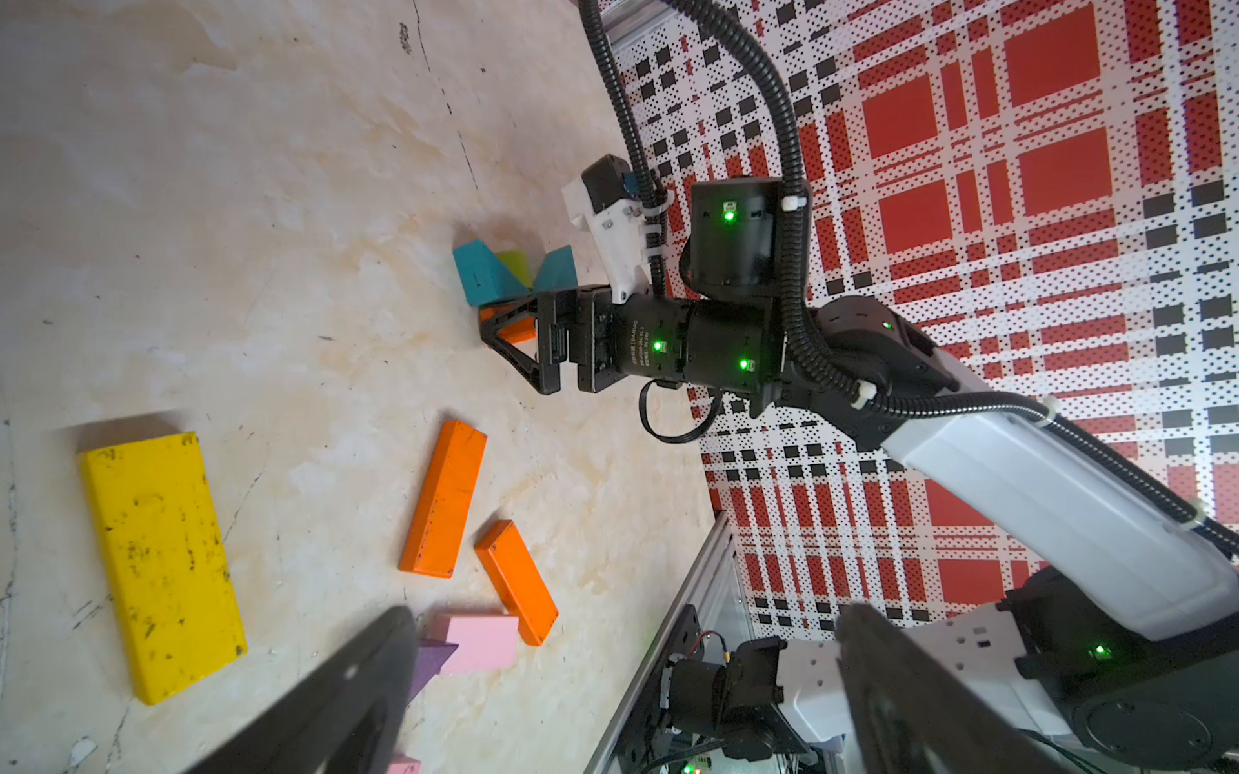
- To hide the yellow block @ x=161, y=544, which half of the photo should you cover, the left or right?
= left
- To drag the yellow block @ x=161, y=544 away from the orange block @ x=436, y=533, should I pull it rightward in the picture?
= no
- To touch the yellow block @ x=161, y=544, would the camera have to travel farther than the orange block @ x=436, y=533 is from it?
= no
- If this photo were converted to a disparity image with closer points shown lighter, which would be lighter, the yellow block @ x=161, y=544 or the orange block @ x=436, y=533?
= the yellow block
